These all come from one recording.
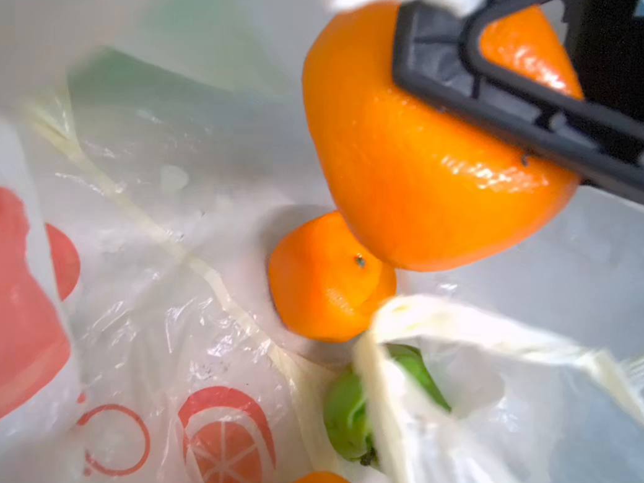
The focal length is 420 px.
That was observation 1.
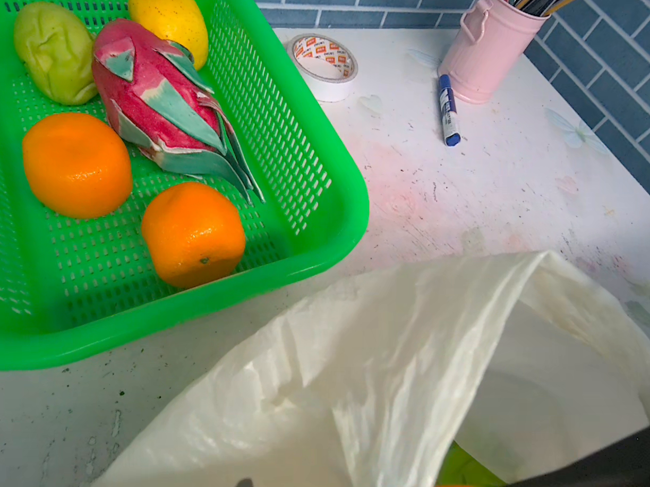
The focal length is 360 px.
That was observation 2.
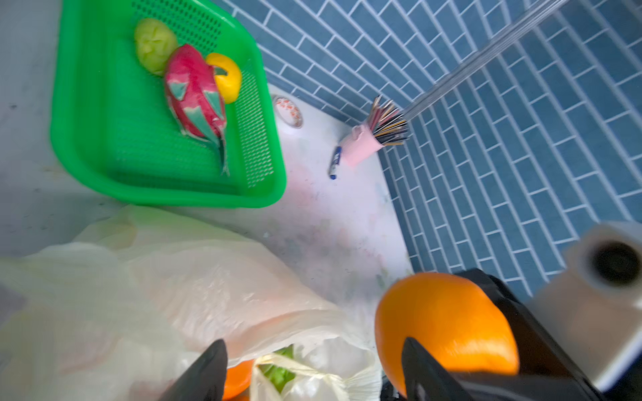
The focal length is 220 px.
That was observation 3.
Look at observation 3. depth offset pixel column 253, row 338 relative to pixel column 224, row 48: -25.7 centimeters.
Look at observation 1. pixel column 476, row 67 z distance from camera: 7.4 centimeters.
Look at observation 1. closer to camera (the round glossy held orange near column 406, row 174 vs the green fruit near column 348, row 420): The round glossy held orange.
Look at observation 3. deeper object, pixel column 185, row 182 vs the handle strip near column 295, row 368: Pixel column 185, row 182.
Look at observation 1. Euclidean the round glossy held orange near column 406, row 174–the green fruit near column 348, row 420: 16.6 centimeters.
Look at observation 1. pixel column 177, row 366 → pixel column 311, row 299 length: 7.8 centimeters.
